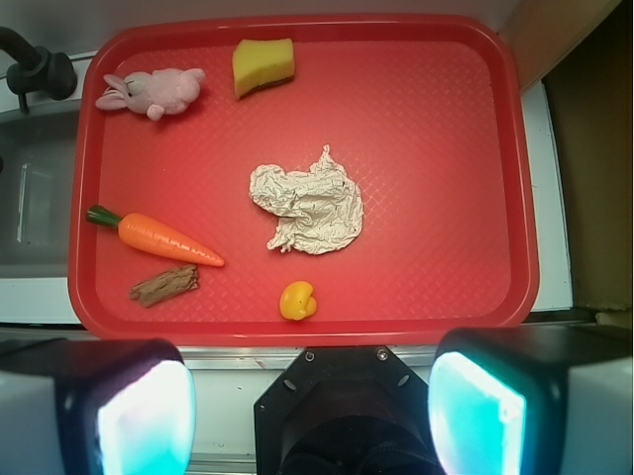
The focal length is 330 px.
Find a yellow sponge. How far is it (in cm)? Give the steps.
Location: (264, 66)
Opposite edges: (233, 69), (294, 65)
Size in pixels = sqrt((294 - 233)^2 + (69 - 65)^2) = 61 px
Real size: about 5.5 cm
Depth = focal length * real size / size in pixels = 330 * 5.5 / 61 = 29.8 cm
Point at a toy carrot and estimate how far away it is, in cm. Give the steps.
Location: (162, 238)
Opposite edges: (87, 211), (223, 265)
Size in pixels = sqrt((223 - 87)^2 + (265 - 211)^2) = 146 px
Real size: about 13.3 cm
Depth = focal length * real size / size in pixels = 330 * 13.3 / 146 = 30.1 cm
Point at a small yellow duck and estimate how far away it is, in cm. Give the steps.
Location: (296, 302)
Opposite edges: (298, 281), (298, 320)
Size in pixels = 320 - 281 = 39 px
Real size: about 3.1 cm
Depth = focal length * real size / size in pixels = 330 * 3.1 / 39 = 26.2 cm
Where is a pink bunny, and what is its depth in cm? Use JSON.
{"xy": [152, 92], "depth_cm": 28.5}
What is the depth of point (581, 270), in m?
0.27
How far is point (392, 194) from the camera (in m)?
0.29
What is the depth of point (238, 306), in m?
0.28
